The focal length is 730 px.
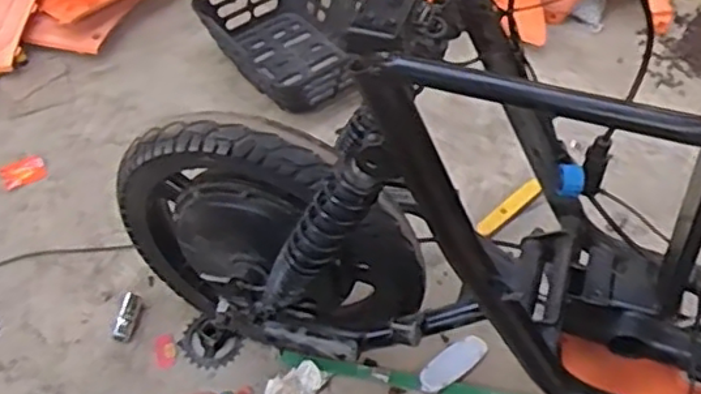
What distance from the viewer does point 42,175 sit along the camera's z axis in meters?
1.22

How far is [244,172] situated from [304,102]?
52.8cm

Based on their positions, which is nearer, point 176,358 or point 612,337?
point 612,337

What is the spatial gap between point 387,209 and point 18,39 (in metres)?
0.96

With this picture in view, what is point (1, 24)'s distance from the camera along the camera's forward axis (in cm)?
138.0

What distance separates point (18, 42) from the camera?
136.0cm

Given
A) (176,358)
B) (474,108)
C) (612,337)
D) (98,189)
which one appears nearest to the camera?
(612,337)

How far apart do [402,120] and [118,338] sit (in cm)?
67.1

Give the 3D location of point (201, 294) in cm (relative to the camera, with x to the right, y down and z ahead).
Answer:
(-20.5, 13.3, 100.3)

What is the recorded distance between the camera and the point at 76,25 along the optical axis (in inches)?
54.64

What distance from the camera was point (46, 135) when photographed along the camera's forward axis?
1286 mm

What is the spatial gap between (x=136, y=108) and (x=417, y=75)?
96.1cm

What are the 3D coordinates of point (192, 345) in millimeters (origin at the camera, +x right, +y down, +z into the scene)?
(-223, 207, 1029)

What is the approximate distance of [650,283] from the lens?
742 mm

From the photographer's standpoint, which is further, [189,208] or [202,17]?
[202,17]

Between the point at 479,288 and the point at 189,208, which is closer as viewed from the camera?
the point at 479,288

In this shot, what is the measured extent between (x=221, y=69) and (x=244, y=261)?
2.070 ft

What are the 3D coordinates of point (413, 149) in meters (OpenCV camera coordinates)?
(0.046, -0.036, 0.544)

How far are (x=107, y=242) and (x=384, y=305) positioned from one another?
502 millimetres

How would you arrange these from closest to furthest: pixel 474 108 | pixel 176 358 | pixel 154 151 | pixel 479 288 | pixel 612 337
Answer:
pixel 479 288, pixel 612 337, pixel 154 151, pixel 176 358, pixel 474 108

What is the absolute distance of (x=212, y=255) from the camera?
2.843 ft

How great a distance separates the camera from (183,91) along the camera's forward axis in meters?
1.37

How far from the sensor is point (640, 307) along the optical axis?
2.357 feet
